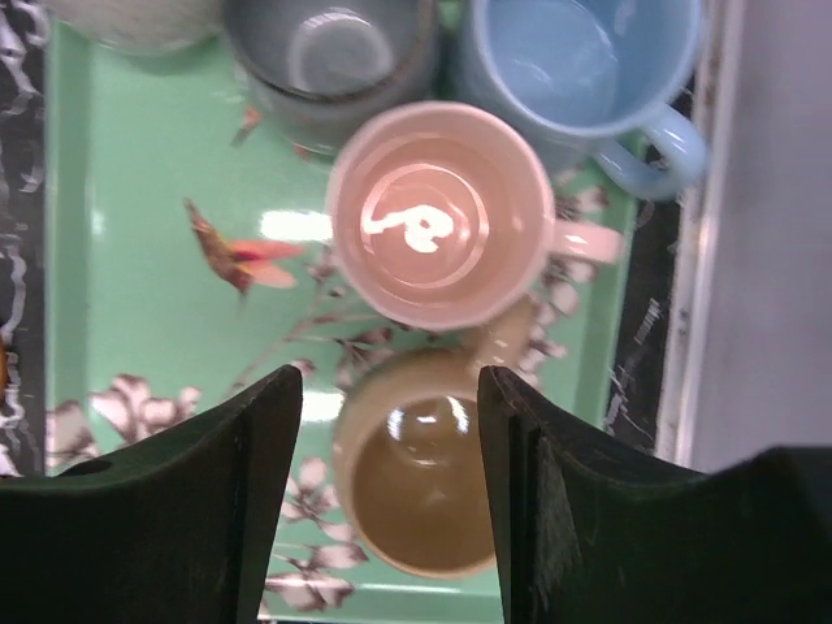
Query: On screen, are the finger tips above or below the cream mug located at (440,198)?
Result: below
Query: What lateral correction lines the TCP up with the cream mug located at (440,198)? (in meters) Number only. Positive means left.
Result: -0.023
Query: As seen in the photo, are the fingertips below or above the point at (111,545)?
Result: above
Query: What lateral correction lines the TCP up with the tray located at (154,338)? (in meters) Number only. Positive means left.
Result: 0.139
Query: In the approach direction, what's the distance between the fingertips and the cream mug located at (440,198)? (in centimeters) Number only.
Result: 14.5
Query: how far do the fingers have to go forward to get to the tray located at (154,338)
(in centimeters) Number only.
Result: 9.4
